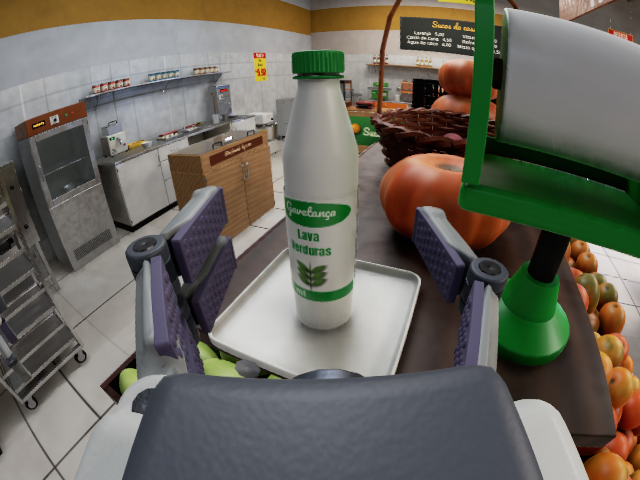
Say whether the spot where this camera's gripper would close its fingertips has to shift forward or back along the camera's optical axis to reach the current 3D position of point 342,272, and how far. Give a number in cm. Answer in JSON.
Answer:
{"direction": "forward", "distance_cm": 9.3}

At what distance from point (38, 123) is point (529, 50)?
316.8 centimetres

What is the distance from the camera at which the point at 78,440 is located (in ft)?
3.453

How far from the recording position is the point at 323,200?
0.192 m

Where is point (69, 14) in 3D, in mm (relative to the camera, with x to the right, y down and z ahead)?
(-2775, -2498, 1880)

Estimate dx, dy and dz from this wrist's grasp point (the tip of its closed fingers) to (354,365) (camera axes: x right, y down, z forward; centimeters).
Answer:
(2.6, 9.9, 9.2)

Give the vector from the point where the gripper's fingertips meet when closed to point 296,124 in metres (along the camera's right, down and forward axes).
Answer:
(-0.015, -0.070, 0.046)

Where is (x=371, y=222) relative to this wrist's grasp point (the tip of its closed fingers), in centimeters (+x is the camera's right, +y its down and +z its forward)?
(7.3, -2.4, 30.1)

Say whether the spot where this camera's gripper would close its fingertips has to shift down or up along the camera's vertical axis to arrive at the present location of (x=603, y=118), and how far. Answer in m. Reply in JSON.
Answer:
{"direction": "up", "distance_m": 0.070}

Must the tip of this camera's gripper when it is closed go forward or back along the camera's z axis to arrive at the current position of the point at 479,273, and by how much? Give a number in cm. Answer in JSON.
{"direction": "back", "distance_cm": 4.2}

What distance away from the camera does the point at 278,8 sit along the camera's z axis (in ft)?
17.277

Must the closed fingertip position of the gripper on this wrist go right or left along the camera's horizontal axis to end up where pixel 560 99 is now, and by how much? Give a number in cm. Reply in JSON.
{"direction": "right", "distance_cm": 13.6}

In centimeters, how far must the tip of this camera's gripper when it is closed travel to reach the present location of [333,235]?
7.4

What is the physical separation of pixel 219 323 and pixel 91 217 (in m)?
3.196

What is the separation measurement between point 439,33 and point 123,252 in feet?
24.309

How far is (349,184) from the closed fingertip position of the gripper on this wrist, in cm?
7.4

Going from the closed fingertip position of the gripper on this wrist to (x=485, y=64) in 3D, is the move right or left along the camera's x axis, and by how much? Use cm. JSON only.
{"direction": "right", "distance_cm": 9.5}

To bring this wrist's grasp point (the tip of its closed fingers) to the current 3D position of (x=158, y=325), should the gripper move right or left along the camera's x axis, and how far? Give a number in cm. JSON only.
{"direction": "left", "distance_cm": 3.7}

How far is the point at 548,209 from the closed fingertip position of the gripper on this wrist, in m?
0.143

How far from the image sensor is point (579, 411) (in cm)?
15.5
